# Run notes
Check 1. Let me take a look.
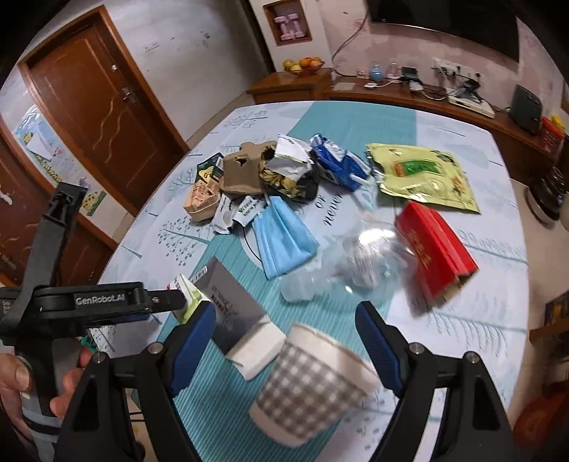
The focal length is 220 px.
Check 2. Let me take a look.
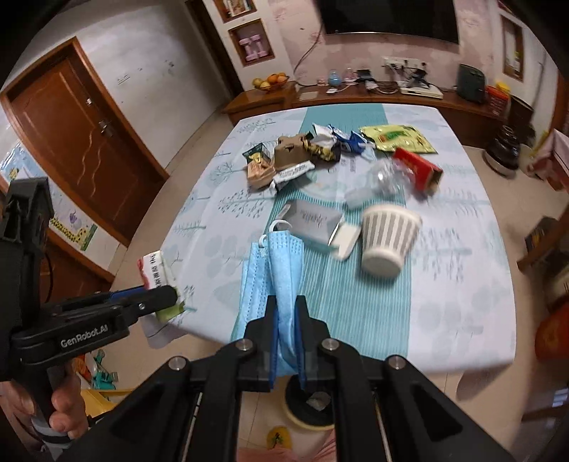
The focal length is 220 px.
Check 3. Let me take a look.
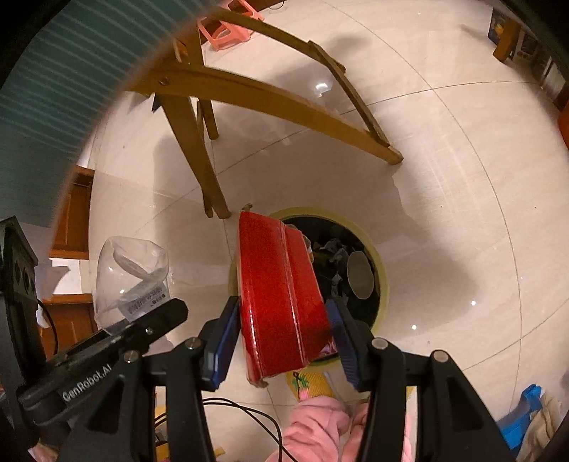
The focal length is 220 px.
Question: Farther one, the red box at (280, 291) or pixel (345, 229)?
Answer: Pixel (345, 229)

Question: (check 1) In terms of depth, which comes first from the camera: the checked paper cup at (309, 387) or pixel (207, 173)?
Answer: The checked paper cup at (309, 387)

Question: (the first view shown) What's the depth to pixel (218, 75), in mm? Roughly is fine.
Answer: Approx. 1934 millimetres

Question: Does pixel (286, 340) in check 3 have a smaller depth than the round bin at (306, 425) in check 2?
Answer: Yes

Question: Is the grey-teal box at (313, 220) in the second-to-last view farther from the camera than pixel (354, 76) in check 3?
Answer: No

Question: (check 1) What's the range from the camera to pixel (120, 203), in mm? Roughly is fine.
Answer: Approx. 1474 millimetres

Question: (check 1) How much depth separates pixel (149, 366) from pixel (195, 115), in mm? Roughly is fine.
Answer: Approx. 1882 millimetres

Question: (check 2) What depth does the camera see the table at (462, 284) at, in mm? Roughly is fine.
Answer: Approx. 217 millimetres

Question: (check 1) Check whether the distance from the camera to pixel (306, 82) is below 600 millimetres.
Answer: No

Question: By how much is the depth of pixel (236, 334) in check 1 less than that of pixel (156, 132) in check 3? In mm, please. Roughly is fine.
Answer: 720 millimetres

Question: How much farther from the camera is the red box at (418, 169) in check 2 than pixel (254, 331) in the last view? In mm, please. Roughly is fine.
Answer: 191 millimetres

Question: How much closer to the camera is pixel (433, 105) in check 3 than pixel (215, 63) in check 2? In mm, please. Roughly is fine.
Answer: 1869 millimetres

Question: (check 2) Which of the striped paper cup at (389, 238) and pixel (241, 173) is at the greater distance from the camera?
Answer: Pixel (241, 173)

